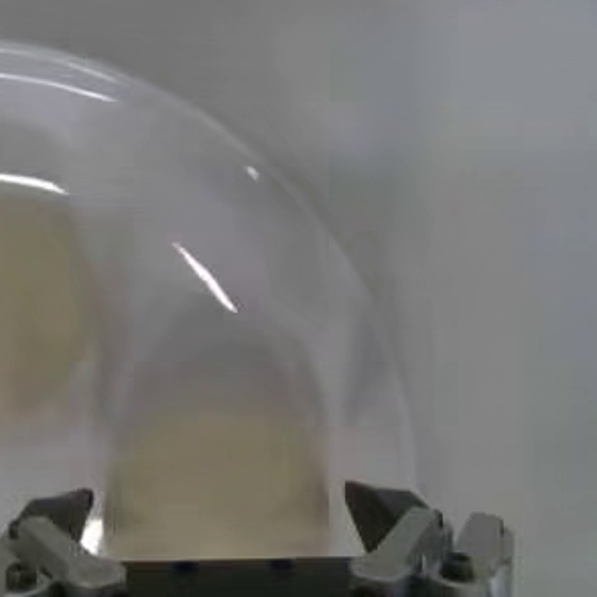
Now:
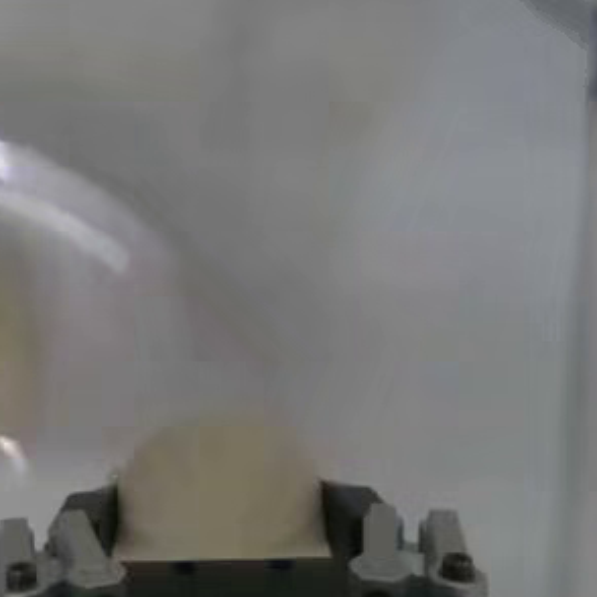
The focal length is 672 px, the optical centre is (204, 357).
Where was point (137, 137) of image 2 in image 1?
[169, 32]
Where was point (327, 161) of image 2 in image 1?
[397, 26]
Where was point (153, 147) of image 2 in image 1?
[189, 41]
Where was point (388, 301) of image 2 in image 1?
[497, 181]
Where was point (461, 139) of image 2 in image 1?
out of view
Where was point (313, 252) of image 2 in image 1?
[398, 136]
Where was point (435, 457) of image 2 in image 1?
[584, 360]
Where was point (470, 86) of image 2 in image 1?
out of view
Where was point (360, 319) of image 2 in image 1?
[466, 207]
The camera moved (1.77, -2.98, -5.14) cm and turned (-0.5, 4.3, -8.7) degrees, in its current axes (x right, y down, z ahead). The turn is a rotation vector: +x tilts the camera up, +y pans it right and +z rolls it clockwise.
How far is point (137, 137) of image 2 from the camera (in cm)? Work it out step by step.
Match in image 1: (169, 32)
Lens distortion: small
Corrected for the turn = (169, 32) rotated by (0.5, -4.3, 8.7) degrees = (169, 18)
Shift in y = 18 - 137 = -119 px
Pixels from centre = 18 - 357 = -339 px
Depth = (focal length * move down - pixels from centre * move ahead) / shift = (672 * (-2.98) - (-339) * (-5.14)) / (-119) = (-2002.56 - 1742.46) / (-119) = -3745.02 / (-119) = 31.5 cm
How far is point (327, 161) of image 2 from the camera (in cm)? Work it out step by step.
Match in image 1: (397, 26)
Lens distortion: small
Corrected for the turn = (397, 26) rotated by (0.5, -4.3, 8.7) degrees = (391, 55)
Shift in y = 55 - 161 = -106 px
Pixels from centre = 55 - 357 = -302 px
Depth = (focal length * move down - pixels from centre * move ahead) / shift = (672 * (-2.98) - (-302) * (-5.14)) / (-106) = (-2002.56 - 1552.28) / (-106) = -3554.84 / (-106) = 33.5 cm
